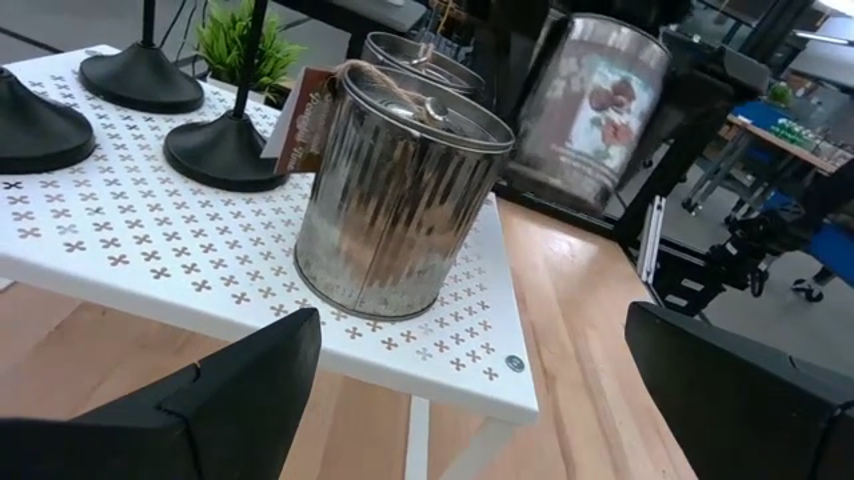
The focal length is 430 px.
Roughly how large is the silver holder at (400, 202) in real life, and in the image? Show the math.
Real size ≈ 11.1 cm
Edge pixels: (334, 304), (436, 84)
Size in pixels = √((436 − 334)² + (304 − 84)²) = 242 px
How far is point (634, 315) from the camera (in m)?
0.104
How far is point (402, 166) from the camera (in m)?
0.155
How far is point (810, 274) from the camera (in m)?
3.465
